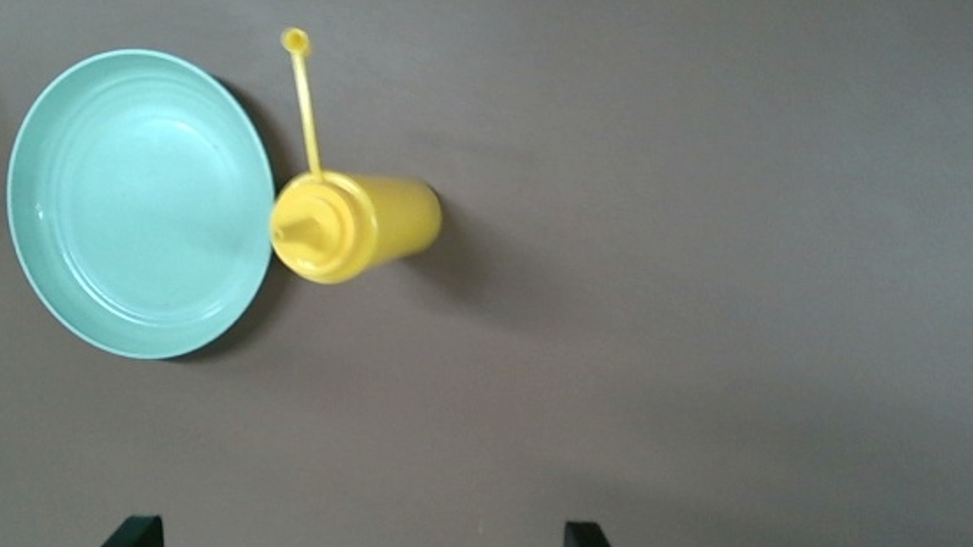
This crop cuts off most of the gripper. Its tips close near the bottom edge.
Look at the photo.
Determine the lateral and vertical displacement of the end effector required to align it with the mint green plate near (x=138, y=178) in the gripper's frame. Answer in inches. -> Move 6.8 in to the left and 3.9 in up.
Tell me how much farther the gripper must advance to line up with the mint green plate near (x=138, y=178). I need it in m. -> It's 0.309 m.
